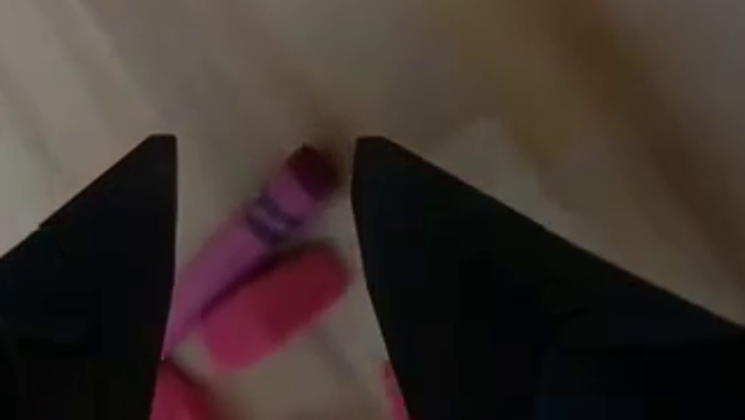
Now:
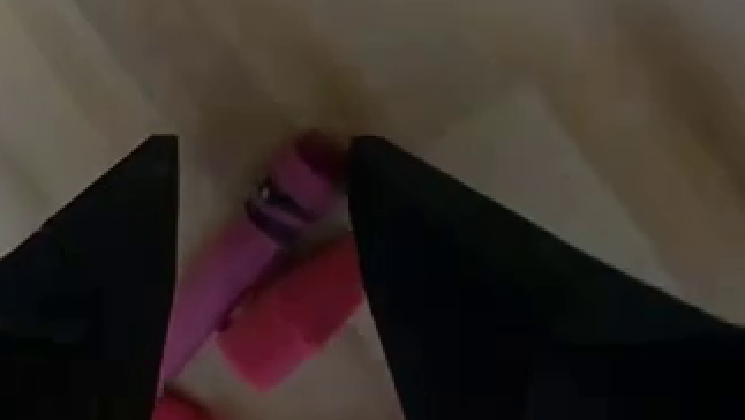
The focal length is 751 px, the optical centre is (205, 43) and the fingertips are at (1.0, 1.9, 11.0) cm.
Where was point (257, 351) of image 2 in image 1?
[234, 339]
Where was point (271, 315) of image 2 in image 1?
[249, 308]
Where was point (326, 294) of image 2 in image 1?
[298, 293]
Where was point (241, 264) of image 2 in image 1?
[225, 262]
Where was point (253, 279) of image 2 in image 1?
[236, 276]
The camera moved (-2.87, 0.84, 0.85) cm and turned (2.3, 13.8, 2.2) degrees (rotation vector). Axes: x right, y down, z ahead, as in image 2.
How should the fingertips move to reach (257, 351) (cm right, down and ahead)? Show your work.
In image 1: (234, 339)
Lens distortion: small
Corrected for the turn = (234, 339) rotated by (-2.3, -13.8, -2.2) degrees = (62, 383)
Shift in x = 62 − 257 = -195 px
Pixels from centre = 62 − 205 = -143 px
Depth = (focal length × move right − pixels from centre × move ahead) / shift = (751 × (-2.87) − (-143) × 0.85) / (-195) = (-2155.37 − (-121.55)) / (-195) = -2033.82 / (-195) = 10.4 cm
Right of the camera = (x − centre x) × depth / focal length = (257 − 205) × 10.4 / 751 = 0.7 cm
Down from the camera = (y − centre y) × depth / focal length = (351 − 43) × 10.4 / 751 = 4.3 cm
Offset = (right, down, depth) − fingertips = (0.7, 4.3, 10.4) − (1.0, 1.9, 11.0) = (-0.3, 2.4, -0.6) cm
If I closed now, would that point be between the fingertips? no
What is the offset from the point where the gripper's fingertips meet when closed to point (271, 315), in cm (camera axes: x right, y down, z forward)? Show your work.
In image 1: (249, 308)
Lens distortion: small
Corrected for the turn = (249, 308) rotated by (-2.3, -13.8, -2.2) degrees = (77, 348)
Shift in x = 77 − 271 = -194 px
Pixels from centre = 77 − 205 = -128 px
Depth = (focal length × move right − pixels from centre × move ahead) / shift = (751 × (-2.87) − (-128) × 0.85) / (-194) = (-2155.37 − (-108.8)) / (-194) = -2046.57 / (-194) = 10.5 cm
Right of the camera = (x − centre x) × depth / focal length = (271 − 205) × 10.5 / 751 = 0.9 cm
Down from the camera = (y − centre y) × depth / focal length = (315 − 43) × 10.5 / 751 = 3.8 cm
Offset = (right, down, depth) − fingertips = (0.9, 3.8, 10.5) − (1.0, 1.9, 11.0) = (-0.1, 1.9, -0.5) cm
If I closed now, would that point be between the fingertips? maybe
